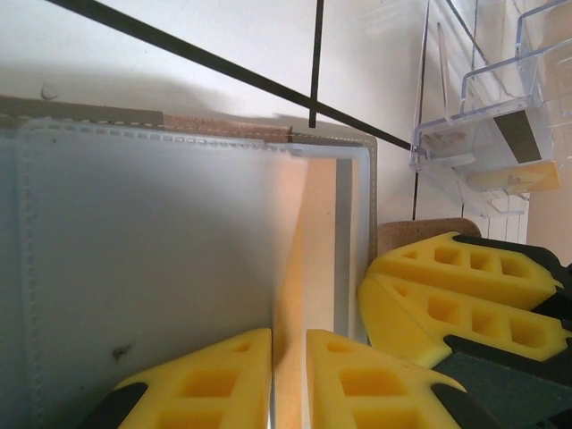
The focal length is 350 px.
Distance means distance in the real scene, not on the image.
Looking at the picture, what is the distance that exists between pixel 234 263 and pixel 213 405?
0.119 ft

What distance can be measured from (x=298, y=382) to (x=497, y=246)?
96 millimetres

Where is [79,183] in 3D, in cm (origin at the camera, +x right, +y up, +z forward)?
(-3.6, 0.6, 6.1)

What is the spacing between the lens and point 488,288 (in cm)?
12.8

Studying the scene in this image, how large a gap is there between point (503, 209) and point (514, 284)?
323mm

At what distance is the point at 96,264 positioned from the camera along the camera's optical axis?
0.063m

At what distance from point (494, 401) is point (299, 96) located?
0.112 m

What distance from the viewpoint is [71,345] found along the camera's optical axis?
0.200 ft

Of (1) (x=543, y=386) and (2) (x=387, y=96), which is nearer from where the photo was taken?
(1) (x=543, y=386)

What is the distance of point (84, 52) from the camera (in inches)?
2.66

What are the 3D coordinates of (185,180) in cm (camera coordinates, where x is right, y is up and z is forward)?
(-2.2, 0.8, 7.7)

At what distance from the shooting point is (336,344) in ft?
0.266

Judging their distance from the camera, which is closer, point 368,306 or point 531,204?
point 368,306

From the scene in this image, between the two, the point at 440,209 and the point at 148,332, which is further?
the point at 440,209

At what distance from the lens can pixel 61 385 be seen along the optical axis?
0.060 meters

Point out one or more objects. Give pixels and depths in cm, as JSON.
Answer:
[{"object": "gold card", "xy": [299, 232], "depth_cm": 11.2}]

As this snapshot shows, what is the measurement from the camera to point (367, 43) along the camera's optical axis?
14.8 cm

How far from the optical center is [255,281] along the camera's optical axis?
3.73 inches
